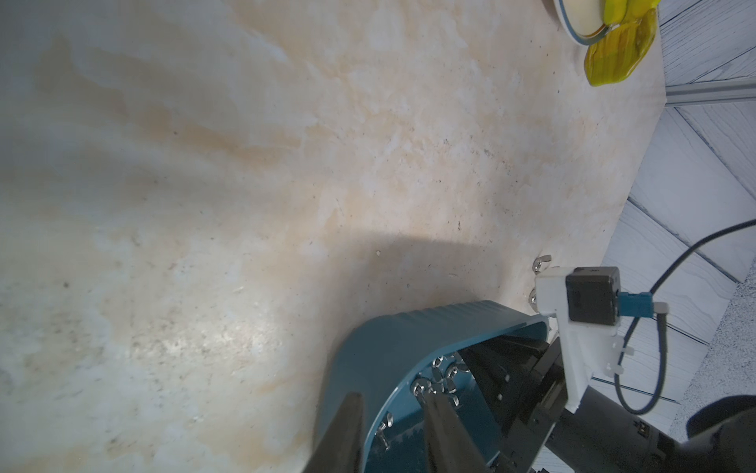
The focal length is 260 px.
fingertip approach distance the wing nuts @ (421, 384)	0.114 meters
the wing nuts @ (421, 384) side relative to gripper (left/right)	right
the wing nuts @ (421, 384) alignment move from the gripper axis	right 0.036 meters and down 0.143 meters
